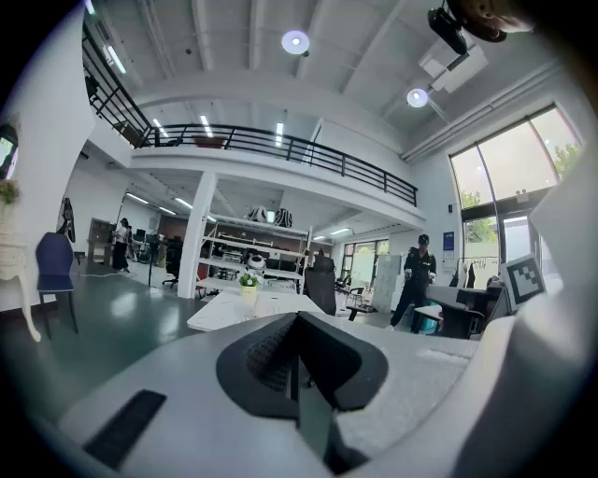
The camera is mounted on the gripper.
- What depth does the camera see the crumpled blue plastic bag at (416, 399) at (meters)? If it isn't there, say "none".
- none
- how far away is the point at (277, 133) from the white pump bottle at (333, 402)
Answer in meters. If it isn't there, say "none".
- none
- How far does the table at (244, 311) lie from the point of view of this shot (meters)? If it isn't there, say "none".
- 0.69 m.
